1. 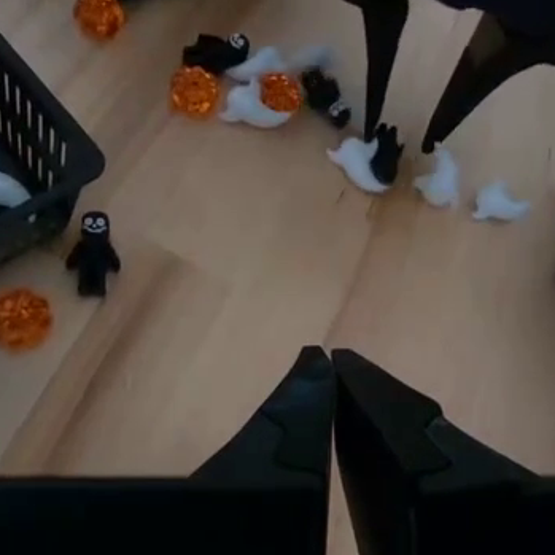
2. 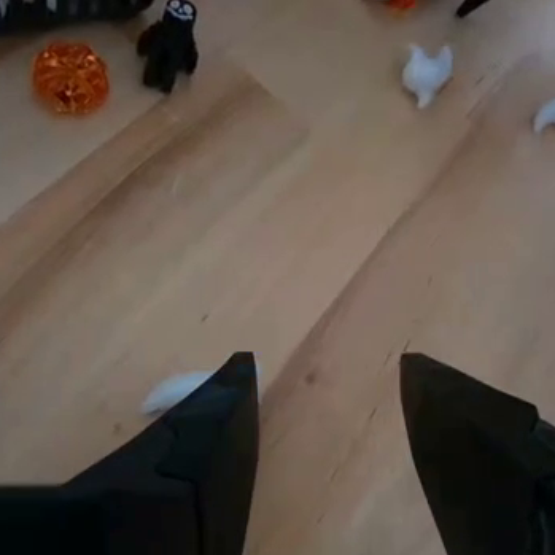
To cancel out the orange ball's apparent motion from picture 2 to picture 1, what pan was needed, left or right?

right

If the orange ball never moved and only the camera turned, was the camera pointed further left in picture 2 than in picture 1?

no

